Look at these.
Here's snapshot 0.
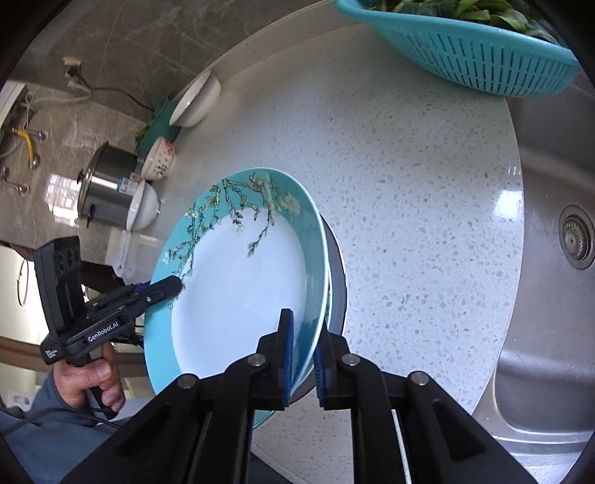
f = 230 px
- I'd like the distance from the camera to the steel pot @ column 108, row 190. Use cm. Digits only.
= 41.4
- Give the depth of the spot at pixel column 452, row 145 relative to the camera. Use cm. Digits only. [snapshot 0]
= 11.2
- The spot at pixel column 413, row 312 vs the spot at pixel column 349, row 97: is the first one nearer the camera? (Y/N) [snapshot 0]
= Y
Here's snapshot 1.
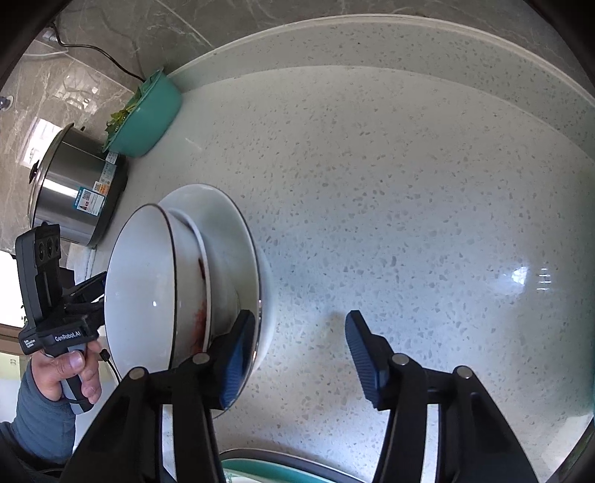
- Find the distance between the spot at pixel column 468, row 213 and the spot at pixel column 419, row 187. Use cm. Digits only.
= 3.1
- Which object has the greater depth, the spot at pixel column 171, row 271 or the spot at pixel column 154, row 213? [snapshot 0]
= spot at pixel column 154, row 213
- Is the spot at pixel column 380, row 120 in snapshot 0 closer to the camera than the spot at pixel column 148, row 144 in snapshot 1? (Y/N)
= Y
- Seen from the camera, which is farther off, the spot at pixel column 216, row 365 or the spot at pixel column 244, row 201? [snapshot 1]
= spot at pixel column 244, row 201
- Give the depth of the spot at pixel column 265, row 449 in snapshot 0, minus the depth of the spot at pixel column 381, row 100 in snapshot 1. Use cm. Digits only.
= 2.6
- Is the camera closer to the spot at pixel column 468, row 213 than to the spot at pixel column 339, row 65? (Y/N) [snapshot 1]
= Y
